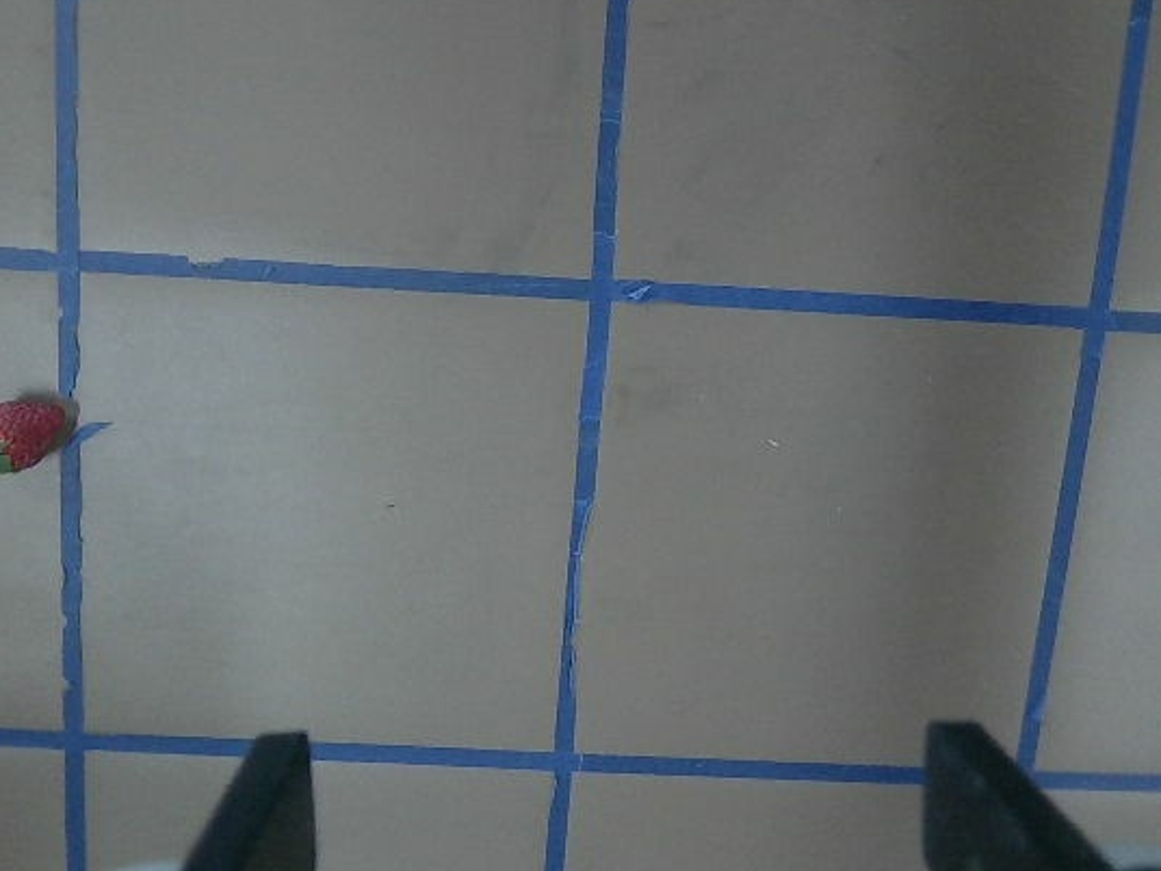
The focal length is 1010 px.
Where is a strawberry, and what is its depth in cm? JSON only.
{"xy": [16, 434], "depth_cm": 44.4}
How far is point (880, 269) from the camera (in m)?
0.469
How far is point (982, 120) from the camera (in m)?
0.460
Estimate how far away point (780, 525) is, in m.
0.487
